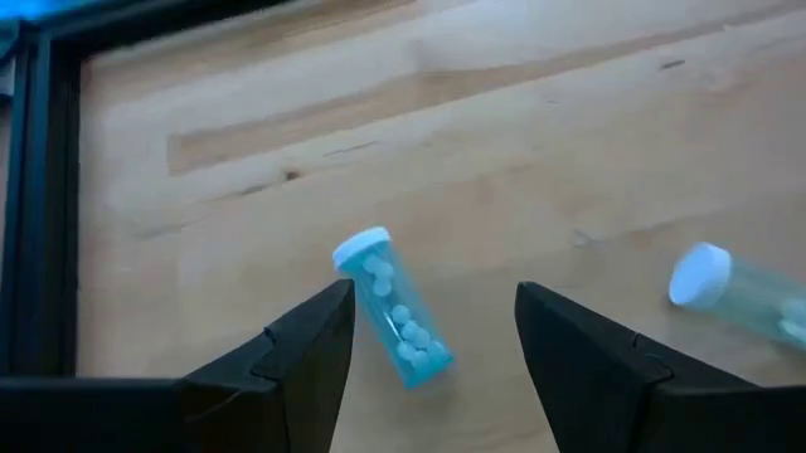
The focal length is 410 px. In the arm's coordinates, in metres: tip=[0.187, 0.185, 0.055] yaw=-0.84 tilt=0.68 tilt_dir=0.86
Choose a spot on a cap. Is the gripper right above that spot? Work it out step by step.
Cap: at (700, 276)
Where the gripper would land: (446, 325)
Gap right in the image ≈ 0.100 m
Gap up in the image ≈ 0.016 m
Image right, in the arm's axes = (cos(yaw), sin(yaw)) = (cos(-0.84), sin(-0.84)) = (0.667, -0.745)
Image up, in the arm's axes = (-sin(yaw), cos(yaw)) = (0.745, 0.667)
Move = gap right × image right + gap up × image up = 0.100 × (0.667, -0.745) + 0.016 × (0.745, 0.667) = (0.079, -0.064) m
Goal = tip + move = (0.187, 0.185) + (0.079, -0.064) = (0.266, 0.121) m
Distance to move = √(0.079² + (-0.064)²) = 0.102 m
Lined up (within 0.02 m)? 0.102 ≥ 0.02, so no
